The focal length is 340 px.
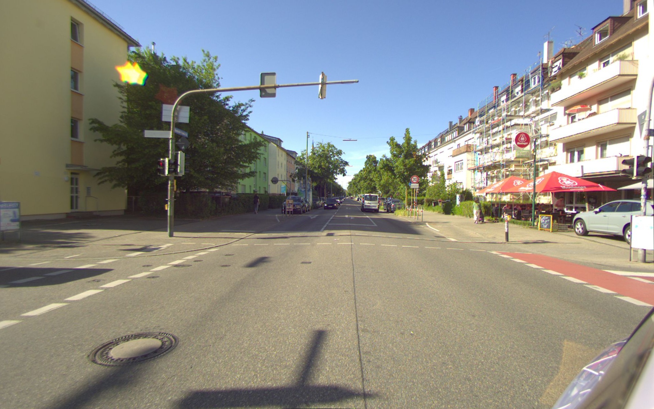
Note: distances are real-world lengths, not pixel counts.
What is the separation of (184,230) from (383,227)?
376 inches

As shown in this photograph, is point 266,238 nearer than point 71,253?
No

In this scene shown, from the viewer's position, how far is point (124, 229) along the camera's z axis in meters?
14.4

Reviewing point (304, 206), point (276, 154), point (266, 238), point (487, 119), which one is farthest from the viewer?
point (276, 154)

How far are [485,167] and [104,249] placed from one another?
3466 cm

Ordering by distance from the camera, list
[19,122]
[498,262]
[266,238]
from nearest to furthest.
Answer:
[498,262]
[266,238]
[19,122]

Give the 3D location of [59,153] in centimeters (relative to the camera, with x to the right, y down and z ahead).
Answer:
(-1445, -248, 1859)

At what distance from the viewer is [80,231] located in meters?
13.5

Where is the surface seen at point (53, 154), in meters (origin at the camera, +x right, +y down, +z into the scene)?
(-14.50, -2.39, 18.21)

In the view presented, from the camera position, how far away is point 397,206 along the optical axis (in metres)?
32.8

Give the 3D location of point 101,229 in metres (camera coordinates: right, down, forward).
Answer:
(-9.31, 1.17, 14.22)

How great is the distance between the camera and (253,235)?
45.1 ft

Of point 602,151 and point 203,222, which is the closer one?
point 203,222

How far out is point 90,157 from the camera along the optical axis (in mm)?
20755

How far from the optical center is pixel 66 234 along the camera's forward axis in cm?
1274

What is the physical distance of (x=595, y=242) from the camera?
12.4 meters

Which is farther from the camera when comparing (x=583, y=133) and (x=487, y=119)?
(x=487, y=119)

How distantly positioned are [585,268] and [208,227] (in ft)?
47.1

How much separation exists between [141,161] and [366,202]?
75.3 feet

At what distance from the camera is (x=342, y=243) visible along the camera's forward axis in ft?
35.3

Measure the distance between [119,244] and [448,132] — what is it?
58.4 m

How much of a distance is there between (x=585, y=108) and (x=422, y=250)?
22.4 meters

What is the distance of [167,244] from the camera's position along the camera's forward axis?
1098 centimetres
